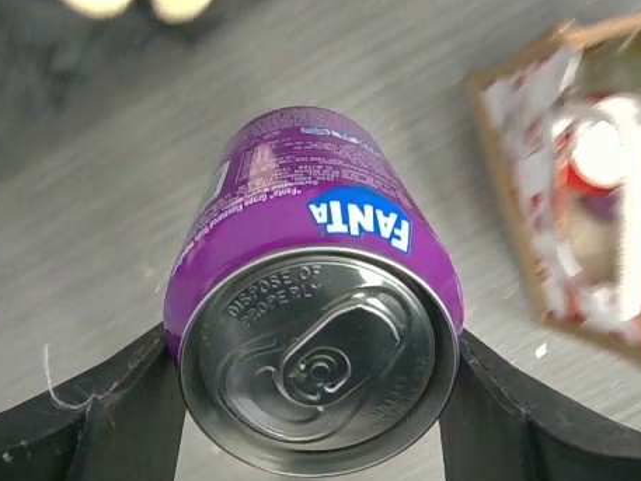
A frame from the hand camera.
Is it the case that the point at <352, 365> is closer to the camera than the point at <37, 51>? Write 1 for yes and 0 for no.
1
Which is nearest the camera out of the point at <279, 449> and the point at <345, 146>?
point at <279, 449>
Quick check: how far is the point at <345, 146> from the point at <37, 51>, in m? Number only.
0.216
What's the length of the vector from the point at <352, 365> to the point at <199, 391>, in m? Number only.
0.033
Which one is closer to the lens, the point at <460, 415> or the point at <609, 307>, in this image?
point at <460, 415>
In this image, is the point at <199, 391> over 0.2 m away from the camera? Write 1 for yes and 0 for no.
0
